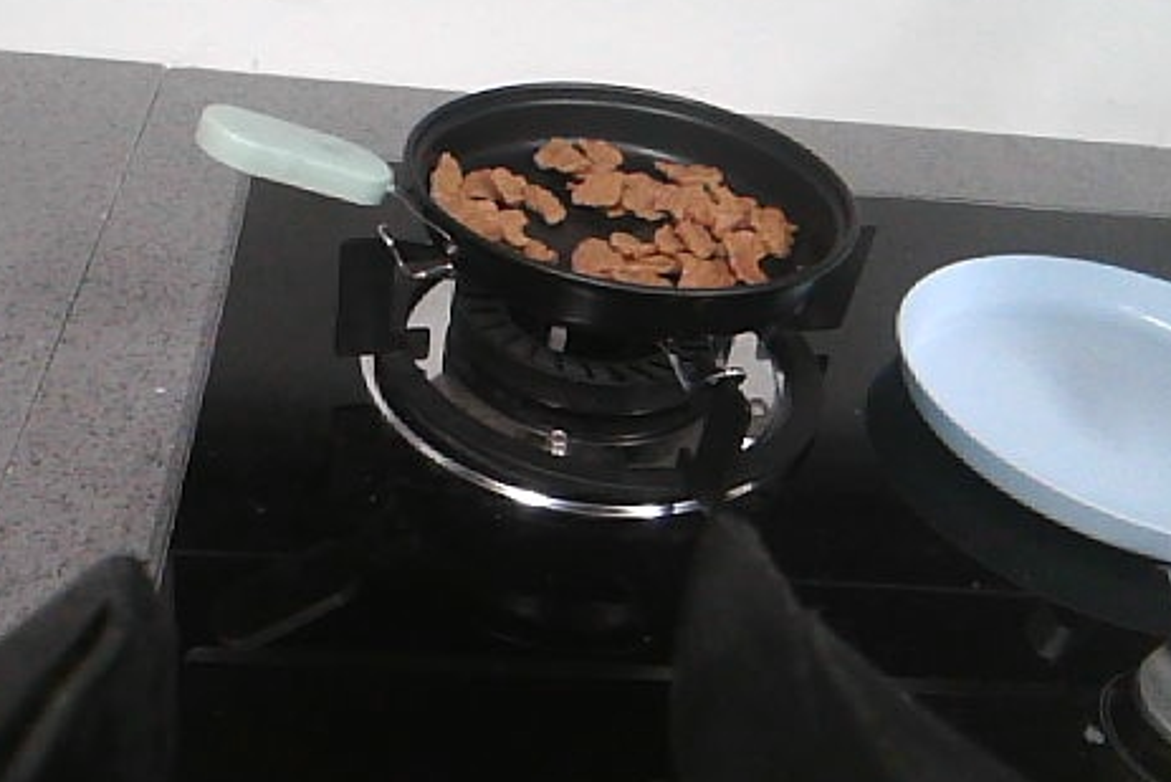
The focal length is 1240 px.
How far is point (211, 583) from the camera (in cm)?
39.0
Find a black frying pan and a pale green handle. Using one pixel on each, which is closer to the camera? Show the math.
Black frying pan: at (491, 125), depth ≈ 49.6 cm
Pale green handle: at (266, 148), depth ≈ 37.5 cm
Depths: 37.5 < 49.6
Closer to the camera: pale green handle
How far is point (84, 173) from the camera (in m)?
0.594
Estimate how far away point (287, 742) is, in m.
0.346
